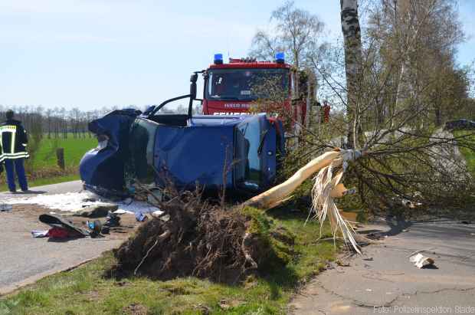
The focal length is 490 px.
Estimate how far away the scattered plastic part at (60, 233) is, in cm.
691.0
